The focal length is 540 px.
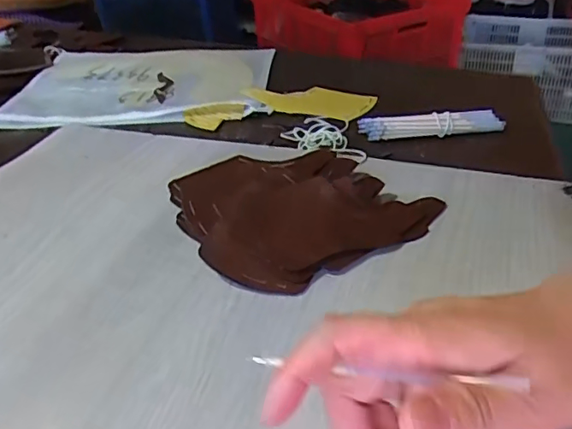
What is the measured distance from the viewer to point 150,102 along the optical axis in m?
0.680

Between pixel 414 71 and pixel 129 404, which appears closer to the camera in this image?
pixel 129 404

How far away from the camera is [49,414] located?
0.314 m

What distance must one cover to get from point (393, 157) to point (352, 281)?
18.7cm

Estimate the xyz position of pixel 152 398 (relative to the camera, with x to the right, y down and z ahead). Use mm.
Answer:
(-77, 106, 315)

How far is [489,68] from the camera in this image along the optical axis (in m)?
2.286

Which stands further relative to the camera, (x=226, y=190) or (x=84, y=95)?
(x=84, y=95)

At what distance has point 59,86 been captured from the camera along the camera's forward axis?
759 millimetres

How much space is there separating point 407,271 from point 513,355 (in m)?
0.192

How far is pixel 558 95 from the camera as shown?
2204mm

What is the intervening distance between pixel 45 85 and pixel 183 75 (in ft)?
0.629

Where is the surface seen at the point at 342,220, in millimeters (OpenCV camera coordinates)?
(43, 4, 413)

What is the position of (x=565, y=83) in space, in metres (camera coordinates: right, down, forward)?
(1.158, -0.544, 2.208)

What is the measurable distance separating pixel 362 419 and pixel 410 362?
4.4cm

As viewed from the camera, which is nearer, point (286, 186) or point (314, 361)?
point (314, 361)

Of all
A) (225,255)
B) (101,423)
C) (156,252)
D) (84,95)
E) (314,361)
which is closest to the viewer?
(314,361)

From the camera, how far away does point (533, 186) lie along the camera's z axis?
0.466 meters

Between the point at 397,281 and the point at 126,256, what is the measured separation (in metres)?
0.210

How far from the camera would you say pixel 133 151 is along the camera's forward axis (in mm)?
566

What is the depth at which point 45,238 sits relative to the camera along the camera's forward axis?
0.458 m

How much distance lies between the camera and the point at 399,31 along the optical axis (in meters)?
2.036

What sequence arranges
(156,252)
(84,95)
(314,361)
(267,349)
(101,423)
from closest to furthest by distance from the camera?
(314,361) < (101,423) < (267,349) < (156,252) < (84,95)

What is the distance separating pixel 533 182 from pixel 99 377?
0.378 meters
